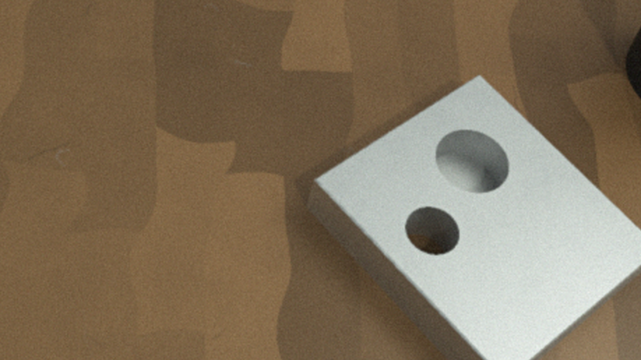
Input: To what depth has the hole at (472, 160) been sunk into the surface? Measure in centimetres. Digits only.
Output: 1.2
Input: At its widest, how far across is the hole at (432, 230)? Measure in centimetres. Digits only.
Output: 1.5
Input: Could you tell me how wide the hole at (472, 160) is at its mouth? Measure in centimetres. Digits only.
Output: 2.2
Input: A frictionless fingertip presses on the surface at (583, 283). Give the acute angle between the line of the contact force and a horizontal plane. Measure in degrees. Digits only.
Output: 90
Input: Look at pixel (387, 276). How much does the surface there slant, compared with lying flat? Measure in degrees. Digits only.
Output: 90
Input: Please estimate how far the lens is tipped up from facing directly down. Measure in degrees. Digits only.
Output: 35
